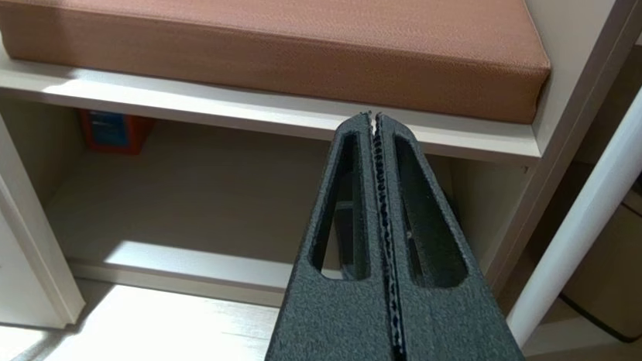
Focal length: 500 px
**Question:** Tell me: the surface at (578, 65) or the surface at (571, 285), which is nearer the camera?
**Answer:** It looks like the surface at (578, 65) is nearer.

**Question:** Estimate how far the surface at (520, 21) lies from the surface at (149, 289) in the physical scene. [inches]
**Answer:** approx 29.2 in

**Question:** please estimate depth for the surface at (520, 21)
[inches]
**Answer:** The depth is 25.2 in.

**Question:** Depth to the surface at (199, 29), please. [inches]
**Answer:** I'd estimate 23.2 in.

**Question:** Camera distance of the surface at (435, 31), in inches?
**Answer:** About 23.6 in from the camera.

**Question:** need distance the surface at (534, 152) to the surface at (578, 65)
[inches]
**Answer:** approx 4.6 in

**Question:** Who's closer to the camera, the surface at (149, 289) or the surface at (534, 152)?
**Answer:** The surface at (534, 152) sits closer.

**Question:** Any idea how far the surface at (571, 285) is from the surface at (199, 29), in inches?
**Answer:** I get 30.7 in.

